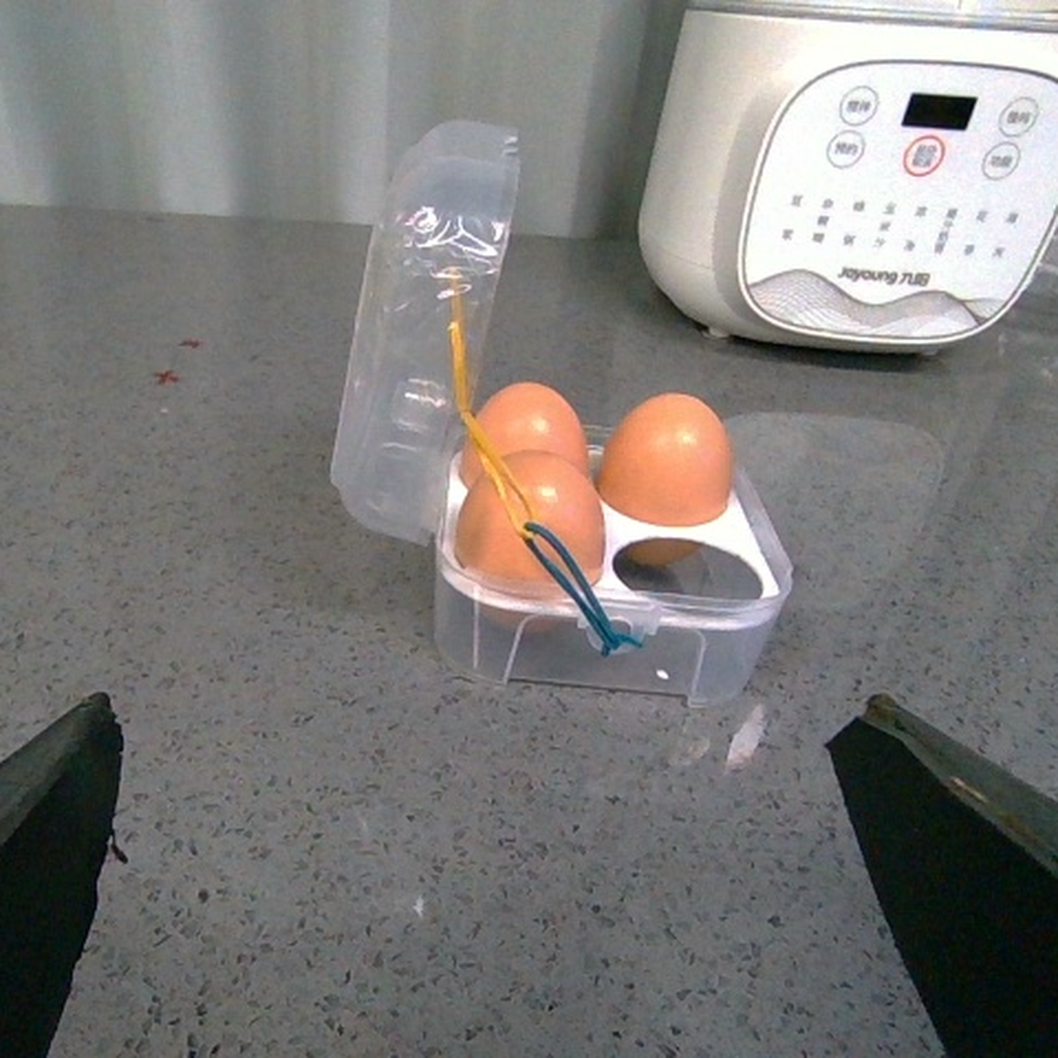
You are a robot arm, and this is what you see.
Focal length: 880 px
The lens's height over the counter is 0.170 m.
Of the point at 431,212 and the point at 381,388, the point at 381,388 is lower.
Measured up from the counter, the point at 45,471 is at 0.000 m.
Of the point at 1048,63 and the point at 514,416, the point at 1048,63 is higher.
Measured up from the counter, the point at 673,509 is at 0.038 m.
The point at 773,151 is 0.111 m above the counter.
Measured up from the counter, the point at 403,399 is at 0.083 m.
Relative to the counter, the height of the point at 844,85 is 0.142 m.
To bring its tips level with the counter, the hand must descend 0.098 m.
